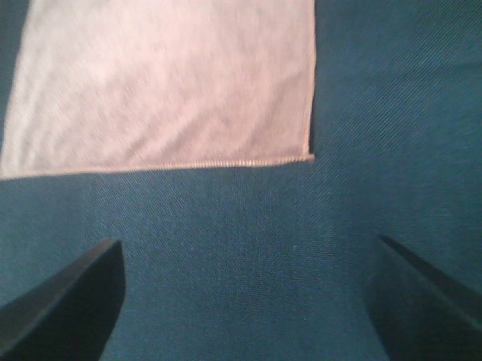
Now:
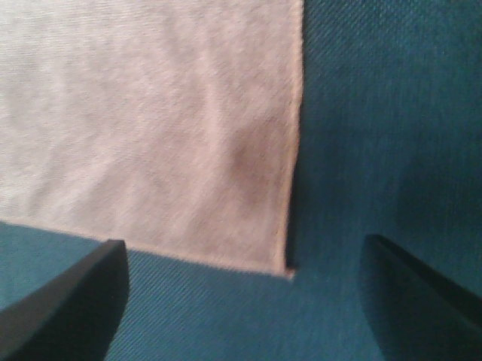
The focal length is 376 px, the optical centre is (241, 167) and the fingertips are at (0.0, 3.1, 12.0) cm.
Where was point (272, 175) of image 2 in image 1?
[300, 104]
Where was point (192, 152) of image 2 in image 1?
[250, 100]
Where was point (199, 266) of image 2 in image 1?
[252, 168]
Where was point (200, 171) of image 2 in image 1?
[255, 110]
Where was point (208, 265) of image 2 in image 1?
[258, 165]
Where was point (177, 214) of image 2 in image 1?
[238, 138]
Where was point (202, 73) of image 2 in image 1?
[259, 58]
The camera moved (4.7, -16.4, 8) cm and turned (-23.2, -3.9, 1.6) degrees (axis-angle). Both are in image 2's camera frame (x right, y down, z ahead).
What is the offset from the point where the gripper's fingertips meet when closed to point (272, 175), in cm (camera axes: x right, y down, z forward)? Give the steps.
In image 1: (300, 104)
Lens distortion: small
Corrected for the turn = (300, 104) rotated by (23.2, 3.9, -1.6) degrees = (335, -80)
Parallax in y = -80 - 175 = -255 px
Pixels from centre = -80 - 167 = -247 px
Depth = (focal length · move down - pixels from centre · move ahead) / parallax = (376 · (-16.4) - (-247) · 8) / (-255) = (-6166.4 - (-1976)) / (-255) = -4190.4 / (-255) = 16.4 cm
Right of the camera = (x - centre x) · depth / focal length = (272 - 241) · 16.4 / 376 = 1.4 cm
Down from the camera = (y - centre y) · depth / focal length = (175 - 167) · 16.4 / 376 = 0.3 cm
Offset = (right, down, depth) - fingertips = (1.4, 0.3, 16.4) - (0.0, 3.1, 12.0) = (1.4, -2.8, 4.4) cm
Between the fingers? no
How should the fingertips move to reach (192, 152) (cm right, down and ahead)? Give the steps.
In image 1: (250, 100)
Lens distortion: small
Corrected for the turn = (250, 100) rotated by (23.2, 3.9, -1.6) degrees = (275, -81)
Parallax in y = -81 - 152 = -233 px
Pixels from centre = -81 - 167 = -248 px
Depth = (focal length · move down - pixels from centre · move ahead) / parallax = (376 · (-16.4) - (-248) · 8) / (-233) = (-6166.4 - (-1984)) / (-233) = -4182.4 / (-233) = 18.0 cm
Right of the camera = (x - centre x) · depth / focal length = (192 - 241) · 18.0 / 376 = -2.3 cm
Down from the camera = (y - centre y) · depth / focal length = (152 - 167) · 18.0 / 376 = -0.7 cm
Offset = (right, down, depth) - fingertips = (-2.3, -0.7, 18.0) - (0.0, 3.1, 12.0) = (-2.3, -3.8, 6.0) cm
Between the fingers? no
